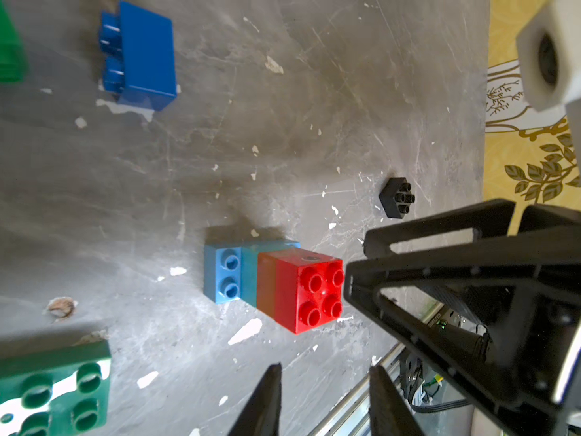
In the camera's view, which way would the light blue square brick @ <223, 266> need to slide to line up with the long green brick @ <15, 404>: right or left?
left
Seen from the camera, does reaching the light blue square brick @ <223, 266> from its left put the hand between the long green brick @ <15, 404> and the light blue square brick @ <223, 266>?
yes
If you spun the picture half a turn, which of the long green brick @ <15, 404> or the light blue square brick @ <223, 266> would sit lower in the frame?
the light blue square brick
